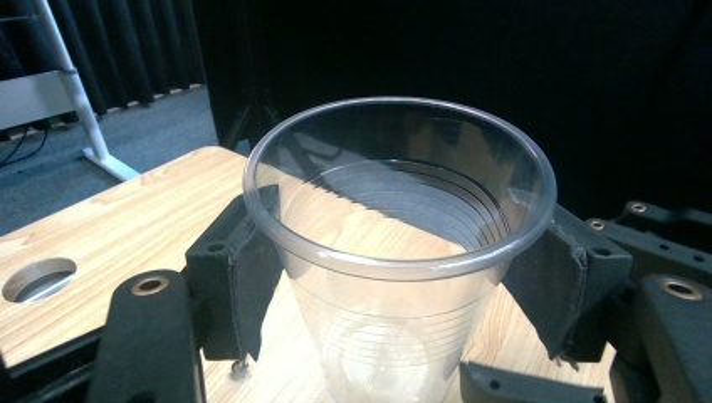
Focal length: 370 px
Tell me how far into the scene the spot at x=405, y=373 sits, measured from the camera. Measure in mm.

The depth is 87 mm.

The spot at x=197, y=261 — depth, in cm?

I'd estimate 7.1 cm.

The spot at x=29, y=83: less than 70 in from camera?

Yes.

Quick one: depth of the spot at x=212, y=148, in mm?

Depth: 501 mm.

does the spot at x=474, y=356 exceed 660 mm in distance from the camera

No.

